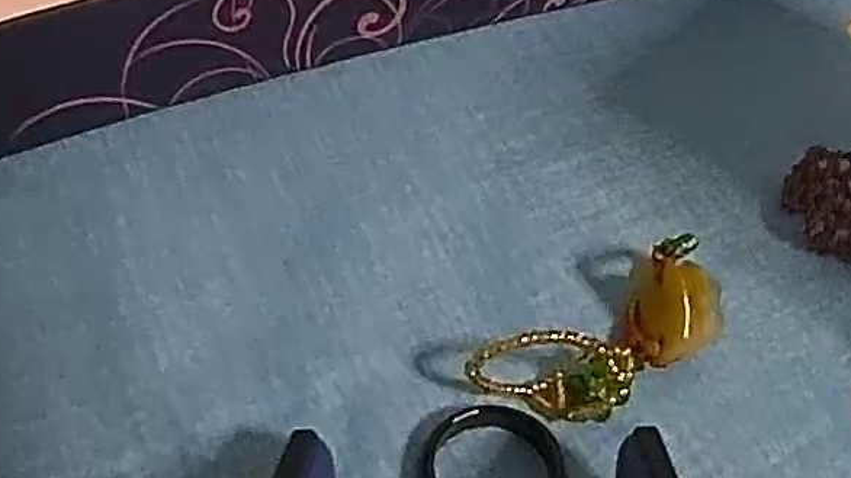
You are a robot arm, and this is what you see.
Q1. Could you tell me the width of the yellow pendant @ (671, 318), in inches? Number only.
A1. 0.7

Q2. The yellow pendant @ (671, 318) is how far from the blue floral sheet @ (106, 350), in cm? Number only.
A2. 9.3

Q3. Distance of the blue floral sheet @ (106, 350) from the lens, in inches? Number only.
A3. 5.4

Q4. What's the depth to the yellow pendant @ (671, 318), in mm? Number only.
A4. 144

